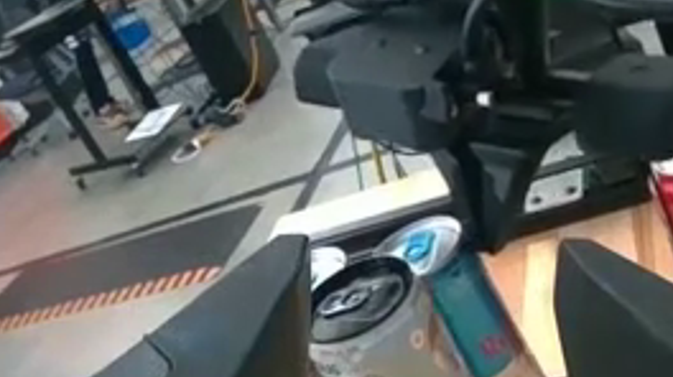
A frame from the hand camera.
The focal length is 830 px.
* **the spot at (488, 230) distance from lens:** 0.394 meters.
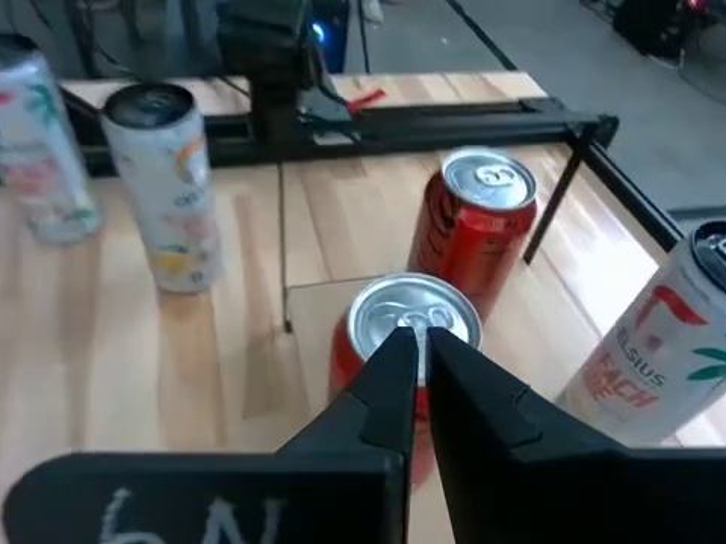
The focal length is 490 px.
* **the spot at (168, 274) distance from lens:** 0.384 meters.
